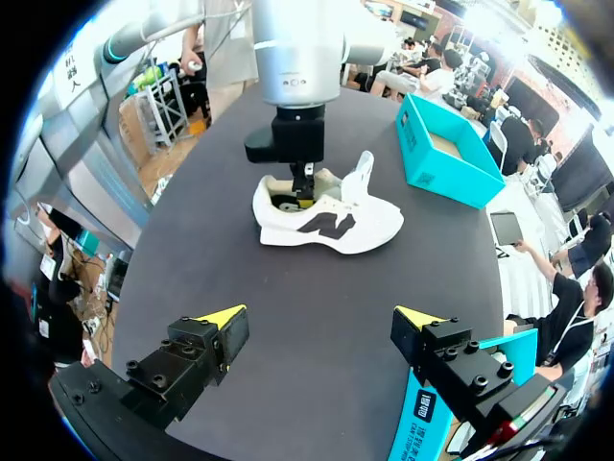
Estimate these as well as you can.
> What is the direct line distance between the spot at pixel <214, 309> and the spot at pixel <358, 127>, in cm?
66.0 cm
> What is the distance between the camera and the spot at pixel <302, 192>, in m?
0.309 m
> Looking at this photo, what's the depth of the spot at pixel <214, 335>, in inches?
2.8 in
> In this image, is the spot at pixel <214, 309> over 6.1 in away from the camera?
yes
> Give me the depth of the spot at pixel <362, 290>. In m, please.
0.364 m
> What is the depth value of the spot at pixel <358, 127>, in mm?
603 mm
